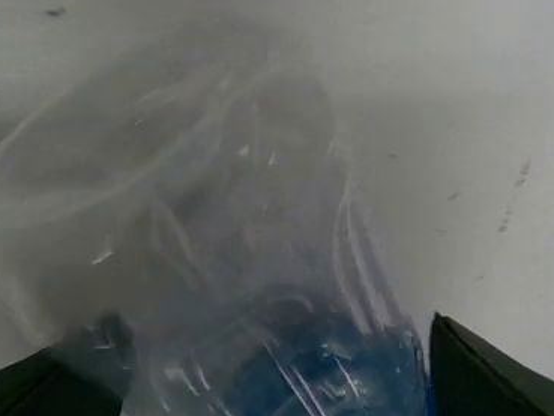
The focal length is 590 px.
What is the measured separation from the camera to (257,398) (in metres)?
0.141

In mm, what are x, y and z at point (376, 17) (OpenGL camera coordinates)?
(22, 42, -133)

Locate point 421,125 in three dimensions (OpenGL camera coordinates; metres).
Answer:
(0.037, 0.021, -0.151)

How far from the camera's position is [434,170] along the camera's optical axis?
160 mm

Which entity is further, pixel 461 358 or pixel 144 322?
pixel 144 322

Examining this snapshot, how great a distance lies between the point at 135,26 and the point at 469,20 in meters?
0.077

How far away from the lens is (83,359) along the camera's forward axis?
114 mm

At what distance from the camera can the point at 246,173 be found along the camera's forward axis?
0.141m

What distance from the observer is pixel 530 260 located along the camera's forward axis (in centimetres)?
19.4

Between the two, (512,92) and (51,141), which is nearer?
(51,141)

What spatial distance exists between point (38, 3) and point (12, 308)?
0.069m

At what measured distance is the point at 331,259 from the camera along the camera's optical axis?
0.523 feet

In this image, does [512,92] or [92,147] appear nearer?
[92,147]

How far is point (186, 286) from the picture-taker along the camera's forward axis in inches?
5.67

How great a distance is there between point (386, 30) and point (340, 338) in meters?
0.075

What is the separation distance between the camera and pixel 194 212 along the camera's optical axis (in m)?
0.139

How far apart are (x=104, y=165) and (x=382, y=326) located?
0.095 meters
